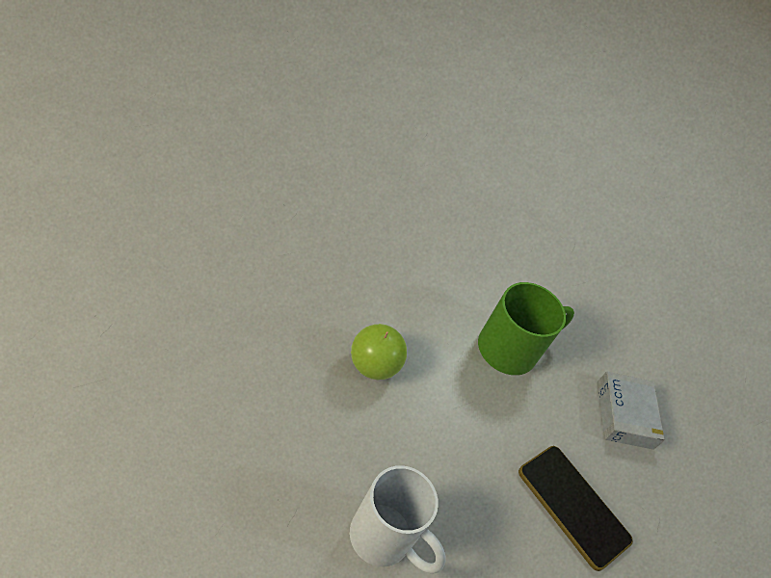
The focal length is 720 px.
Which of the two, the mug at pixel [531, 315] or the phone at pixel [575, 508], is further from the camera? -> The mug.
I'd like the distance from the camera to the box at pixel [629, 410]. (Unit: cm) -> 93.9 cm.
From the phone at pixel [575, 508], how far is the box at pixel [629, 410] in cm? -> 16.1 cm.
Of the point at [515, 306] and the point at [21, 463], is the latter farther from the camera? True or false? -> False.
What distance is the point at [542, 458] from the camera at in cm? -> 88.6 cm.
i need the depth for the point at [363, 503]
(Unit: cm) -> 72.9 cm.
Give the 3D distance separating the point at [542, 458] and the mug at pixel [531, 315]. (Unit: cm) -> 19.9 cm.
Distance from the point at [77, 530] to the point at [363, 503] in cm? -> 28.5 cm.
